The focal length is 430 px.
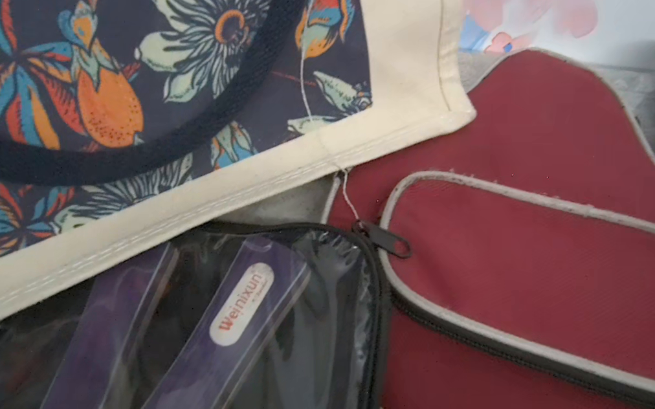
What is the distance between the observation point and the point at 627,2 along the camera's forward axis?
381mm

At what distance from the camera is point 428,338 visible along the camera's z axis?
16.9cm

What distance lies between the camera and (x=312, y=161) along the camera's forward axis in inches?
8.82

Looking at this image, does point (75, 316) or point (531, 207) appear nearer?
point (75, 316)

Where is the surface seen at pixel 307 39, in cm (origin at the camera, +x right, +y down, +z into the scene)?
(-1.0, -7.4, 20.5)

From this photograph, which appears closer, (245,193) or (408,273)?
(408,273)

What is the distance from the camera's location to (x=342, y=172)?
8.91 inches

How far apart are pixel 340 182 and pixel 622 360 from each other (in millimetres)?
132

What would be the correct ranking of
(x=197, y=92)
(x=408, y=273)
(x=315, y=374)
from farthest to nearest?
(x=197, y=92) → (x=408, y=273) → (x=315, y=374)

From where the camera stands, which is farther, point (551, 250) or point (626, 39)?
point (626, 39)

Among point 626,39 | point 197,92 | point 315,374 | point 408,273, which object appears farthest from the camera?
point 626,39

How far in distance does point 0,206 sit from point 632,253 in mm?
263

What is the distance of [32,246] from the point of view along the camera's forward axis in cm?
18.5

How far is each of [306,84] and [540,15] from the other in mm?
289

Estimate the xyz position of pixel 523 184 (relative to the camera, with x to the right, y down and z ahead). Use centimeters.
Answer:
(9.8, -1.0, 22.1)

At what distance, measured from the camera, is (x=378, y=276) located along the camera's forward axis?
0.526ft

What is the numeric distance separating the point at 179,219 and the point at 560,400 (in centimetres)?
16.7

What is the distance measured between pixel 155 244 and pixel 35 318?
0.178 feet

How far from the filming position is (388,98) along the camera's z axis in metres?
0.24

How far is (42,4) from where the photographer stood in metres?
0.15

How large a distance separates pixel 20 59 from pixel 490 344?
0.647 ft

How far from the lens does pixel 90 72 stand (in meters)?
0.17

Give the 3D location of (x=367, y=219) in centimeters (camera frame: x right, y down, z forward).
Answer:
(1.8, 0.6, 20.3)
